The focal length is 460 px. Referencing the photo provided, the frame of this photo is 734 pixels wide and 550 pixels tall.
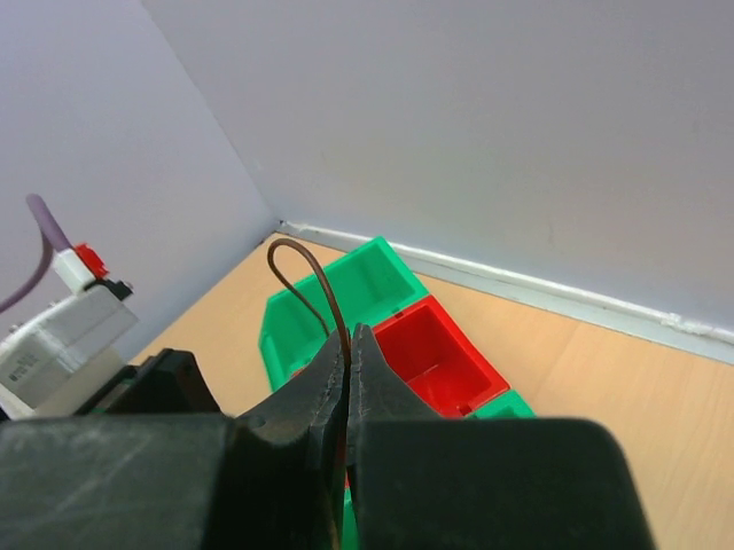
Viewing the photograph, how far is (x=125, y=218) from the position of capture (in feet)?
2.08

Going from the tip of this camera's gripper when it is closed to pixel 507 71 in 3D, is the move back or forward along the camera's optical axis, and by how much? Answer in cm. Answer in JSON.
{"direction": "forward", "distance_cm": 18.3}

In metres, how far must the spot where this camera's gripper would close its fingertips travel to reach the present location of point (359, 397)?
0.06

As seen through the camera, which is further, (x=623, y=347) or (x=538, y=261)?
(x=538, y=261)

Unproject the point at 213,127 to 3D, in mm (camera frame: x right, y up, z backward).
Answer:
(-239, 231, -693)

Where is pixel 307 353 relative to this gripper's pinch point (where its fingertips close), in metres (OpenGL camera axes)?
(-0.064, -0.066, -0.362)

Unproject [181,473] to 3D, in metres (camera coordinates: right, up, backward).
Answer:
(-0.013, -0.014, -0.031)

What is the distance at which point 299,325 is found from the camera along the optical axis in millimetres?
506

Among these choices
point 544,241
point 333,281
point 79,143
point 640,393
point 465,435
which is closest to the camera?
point 465,435

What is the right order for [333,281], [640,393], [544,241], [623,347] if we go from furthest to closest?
[333,281] > [544,241] > [623,347] > [640,393]

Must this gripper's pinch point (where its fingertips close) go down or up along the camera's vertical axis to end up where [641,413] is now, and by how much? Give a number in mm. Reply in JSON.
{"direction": "down", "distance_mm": 83}

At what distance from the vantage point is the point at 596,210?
371 millimetres

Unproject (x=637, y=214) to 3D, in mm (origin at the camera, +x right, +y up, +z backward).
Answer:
(209, 49, -351)

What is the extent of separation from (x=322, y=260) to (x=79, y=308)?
460 millimetres

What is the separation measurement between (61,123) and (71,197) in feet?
0.30

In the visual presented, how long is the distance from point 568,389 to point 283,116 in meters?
0.45

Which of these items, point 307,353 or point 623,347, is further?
point 307,353

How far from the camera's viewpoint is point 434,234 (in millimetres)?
547

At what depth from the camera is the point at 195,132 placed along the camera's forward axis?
0.68m

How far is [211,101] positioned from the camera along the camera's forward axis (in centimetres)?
66.4

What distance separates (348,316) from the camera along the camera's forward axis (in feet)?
1.71

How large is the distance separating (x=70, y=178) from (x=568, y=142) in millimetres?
587

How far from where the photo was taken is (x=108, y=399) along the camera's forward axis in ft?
0.74

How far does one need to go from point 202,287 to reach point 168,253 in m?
0.08

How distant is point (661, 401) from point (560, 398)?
2.82 inches

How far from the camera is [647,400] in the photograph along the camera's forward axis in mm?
345

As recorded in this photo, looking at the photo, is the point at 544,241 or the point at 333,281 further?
the point at 333,281
